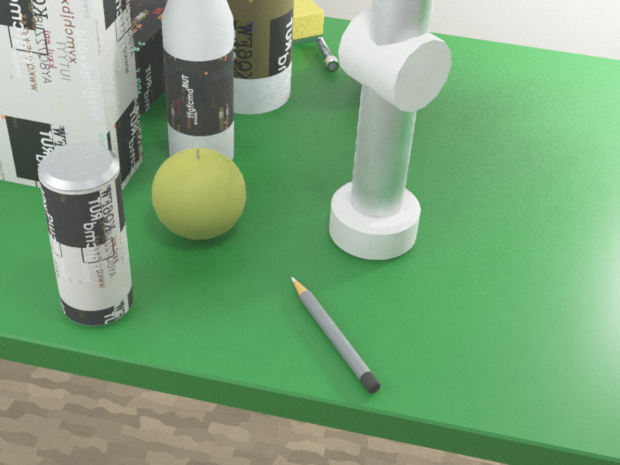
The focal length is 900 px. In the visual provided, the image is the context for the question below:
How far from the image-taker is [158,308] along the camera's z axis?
0.687m

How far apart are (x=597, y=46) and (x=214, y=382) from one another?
868 millimetres

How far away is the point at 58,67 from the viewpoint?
70.6 centimetres

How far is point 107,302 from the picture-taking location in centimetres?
65.3

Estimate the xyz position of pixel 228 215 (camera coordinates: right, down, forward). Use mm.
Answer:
(-65, -14, 719)

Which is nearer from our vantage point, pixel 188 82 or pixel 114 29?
pixel 114 29

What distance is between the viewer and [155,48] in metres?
0.880

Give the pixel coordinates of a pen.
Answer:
[338,339]

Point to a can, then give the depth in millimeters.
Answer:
(87, 232), 607 millimeters

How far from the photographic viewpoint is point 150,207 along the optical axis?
2.560 feet

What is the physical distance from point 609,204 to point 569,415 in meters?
0.259

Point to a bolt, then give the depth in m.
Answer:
(327, 56), 0.977 m

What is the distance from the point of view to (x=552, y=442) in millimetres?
609

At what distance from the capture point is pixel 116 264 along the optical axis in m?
0.639

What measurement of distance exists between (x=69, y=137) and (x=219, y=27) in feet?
0.508

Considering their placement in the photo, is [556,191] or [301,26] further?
[301,26]

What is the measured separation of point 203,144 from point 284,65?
14.1 cm

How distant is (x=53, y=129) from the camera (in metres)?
0.746

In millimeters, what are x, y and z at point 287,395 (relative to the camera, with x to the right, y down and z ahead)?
(-16, 115, 632)

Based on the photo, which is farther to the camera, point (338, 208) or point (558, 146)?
point (558, 146)
